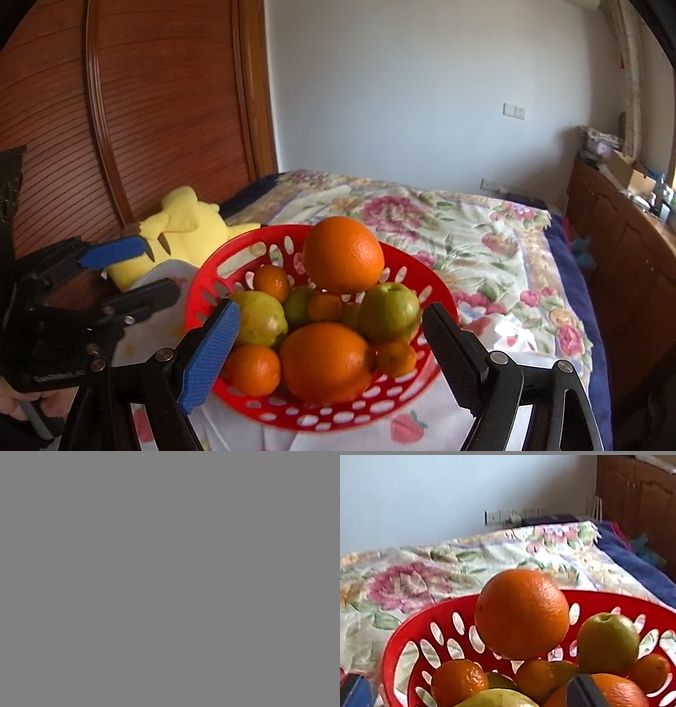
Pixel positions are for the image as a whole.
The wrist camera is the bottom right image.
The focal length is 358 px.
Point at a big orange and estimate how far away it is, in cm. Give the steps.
Position in the image: (522, 613)
Opposite edges: (475, 614), (568, 614)
Apparent size = 568 - 475 = 93 px
True size: about 7.9 cm
Depth = focal length * true size / apparent size = 358 * 7.9 / 93 = 30.4 cm
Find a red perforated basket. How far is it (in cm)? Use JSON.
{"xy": [415, 633], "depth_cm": 28.6}
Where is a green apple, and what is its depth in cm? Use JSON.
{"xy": [607, 642], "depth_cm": 27.1}
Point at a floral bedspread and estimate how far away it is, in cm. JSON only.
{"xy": [368, 580], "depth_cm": 113.1}
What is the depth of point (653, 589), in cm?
103.0
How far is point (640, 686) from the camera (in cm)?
25.3
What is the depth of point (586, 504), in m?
2.246
